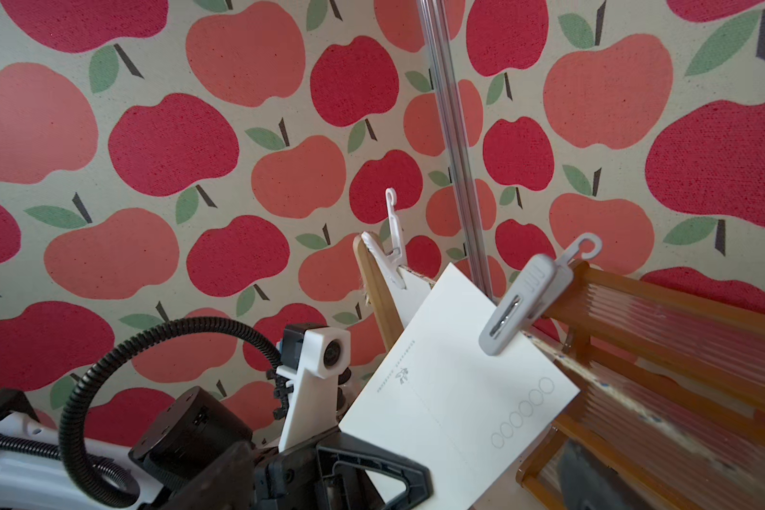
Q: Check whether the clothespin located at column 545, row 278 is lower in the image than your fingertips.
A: no
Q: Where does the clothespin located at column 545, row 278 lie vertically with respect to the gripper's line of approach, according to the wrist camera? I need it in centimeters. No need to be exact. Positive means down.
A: -2
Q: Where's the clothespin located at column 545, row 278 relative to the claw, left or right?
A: right
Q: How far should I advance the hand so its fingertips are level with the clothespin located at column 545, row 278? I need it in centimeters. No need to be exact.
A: 7
